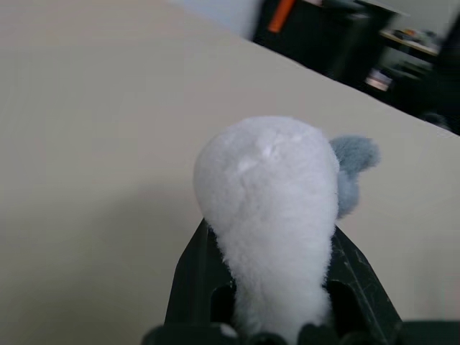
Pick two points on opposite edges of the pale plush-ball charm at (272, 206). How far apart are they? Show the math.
Actual size ≈ 5.2 cm
Opposite edges: (236, 323), (299, 121)
Size in the image = √((299 - 236)² + (323 - 121)²) = 212 px
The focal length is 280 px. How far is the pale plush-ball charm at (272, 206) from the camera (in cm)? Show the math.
Distance = focal length · actual size / size in the image = 280 · 5.2 / 212 = 6.9 cm
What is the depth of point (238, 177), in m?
0.067
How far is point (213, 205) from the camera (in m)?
0.070
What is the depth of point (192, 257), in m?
0.066
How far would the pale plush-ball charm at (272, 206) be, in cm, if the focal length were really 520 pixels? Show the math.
Distance = focal length · actual size / size in the image = 520 · 5.2 / 212 = 12.8 cm
